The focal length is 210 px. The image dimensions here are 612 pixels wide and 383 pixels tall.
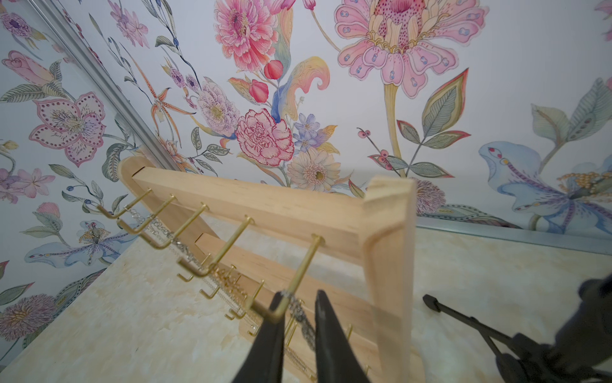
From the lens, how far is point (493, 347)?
0.666 feet

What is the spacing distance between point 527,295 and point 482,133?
187 millimetres

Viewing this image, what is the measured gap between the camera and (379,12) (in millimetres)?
240

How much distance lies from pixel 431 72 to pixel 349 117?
116 mm

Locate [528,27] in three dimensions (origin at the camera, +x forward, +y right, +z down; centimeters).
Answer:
(19.9, 21.5, -13.5)

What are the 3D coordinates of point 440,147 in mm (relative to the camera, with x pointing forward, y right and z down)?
(301, 200, -47)

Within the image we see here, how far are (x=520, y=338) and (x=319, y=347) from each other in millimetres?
212

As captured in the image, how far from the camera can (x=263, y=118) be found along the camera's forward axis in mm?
419

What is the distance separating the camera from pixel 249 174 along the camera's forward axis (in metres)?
0.565

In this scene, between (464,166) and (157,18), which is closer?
(464,166)

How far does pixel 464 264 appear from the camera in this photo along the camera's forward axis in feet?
0.984

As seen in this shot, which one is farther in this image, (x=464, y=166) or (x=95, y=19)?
(x=95, y=19)

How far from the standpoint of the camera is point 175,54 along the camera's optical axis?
421 millimetres

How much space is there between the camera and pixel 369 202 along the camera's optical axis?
0.200 feet

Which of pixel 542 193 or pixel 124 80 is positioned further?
pixel 124 80

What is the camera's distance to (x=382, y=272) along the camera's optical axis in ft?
0.220

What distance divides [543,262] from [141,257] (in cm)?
78.4
